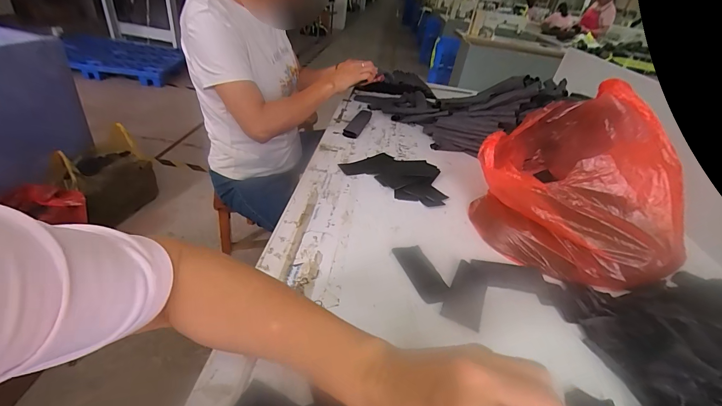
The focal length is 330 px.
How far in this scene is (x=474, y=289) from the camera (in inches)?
20.19

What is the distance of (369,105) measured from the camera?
115.5cm

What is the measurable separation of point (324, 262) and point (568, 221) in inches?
15.62

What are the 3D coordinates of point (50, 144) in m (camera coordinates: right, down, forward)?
(-1.323, -0.250, 1.413)

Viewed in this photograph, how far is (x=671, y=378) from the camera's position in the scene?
0.399 m

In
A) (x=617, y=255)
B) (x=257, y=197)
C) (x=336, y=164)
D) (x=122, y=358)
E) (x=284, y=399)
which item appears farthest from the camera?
(x=122, y=358)

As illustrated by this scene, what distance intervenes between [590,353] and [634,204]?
0.792 ft

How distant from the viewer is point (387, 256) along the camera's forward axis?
553mm

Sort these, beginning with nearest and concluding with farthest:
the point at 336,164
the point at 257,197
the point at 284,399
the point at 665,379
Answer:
the point at 284,399, the point at 665,379, the point at 336,164, the point at 257,197

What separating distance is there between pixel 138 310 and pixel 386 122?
0.930 m

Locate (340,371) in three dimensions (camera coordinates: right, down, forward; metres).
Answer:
(-0.014, 0.113, 0.222)

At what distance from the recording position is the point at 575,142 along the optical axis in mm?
799

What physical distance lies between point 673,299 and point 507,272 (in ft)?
0.748

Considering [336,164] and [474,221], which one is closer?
[474,221]

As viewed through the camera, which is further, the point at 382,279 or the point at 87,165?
the point at 87,165

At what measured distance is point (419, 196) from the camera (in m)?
0.711

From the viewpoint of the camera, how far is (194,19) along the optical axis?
2.533 ft

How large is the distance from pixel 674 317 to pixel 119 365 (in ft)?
4.684

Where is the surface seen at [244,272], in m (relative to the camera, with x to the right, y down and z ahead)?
(-0.093, 0.055, 0.264)

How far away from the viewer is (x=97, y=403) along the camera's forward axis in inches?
38.81

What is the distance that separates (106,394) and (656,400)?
4.374ft

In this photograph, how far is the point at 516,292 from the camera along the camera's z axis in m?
0.526

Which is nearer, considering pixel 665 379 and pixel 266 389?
pixel 266 389
